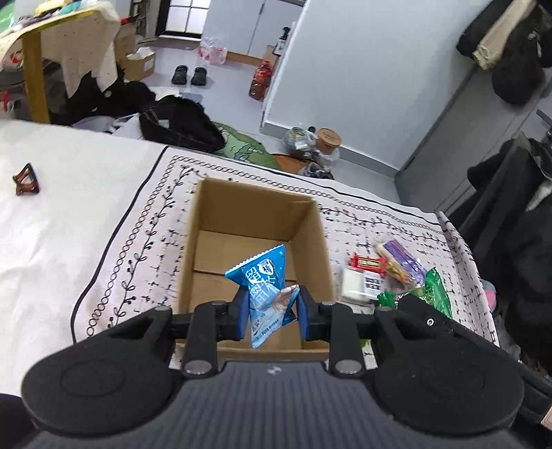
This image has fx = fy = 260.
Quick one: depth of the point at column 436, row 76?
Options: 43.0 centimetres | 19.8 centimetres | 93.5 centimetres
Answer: 93.5 centimetres
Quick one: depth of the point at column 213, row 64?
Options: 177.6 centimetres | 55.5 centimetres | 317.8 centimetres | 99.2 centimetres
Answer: 177.6 centimetres
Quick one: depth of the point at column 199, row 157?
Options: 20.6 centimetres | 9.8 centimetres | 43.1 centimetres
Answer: 43.1 centimetres
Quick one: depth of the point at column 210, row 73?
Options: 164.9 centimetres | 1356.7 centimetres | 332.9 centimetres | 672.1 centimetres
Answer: 164.9 centimetres
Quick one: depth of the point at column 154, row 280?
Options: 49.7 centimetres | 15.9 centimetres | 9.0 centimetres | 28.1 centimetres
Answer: 28.1 centimetres
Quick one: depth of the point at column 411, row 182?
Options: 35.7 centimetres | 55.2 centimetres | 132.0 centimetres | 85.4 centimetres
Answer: 132.0 centimetres
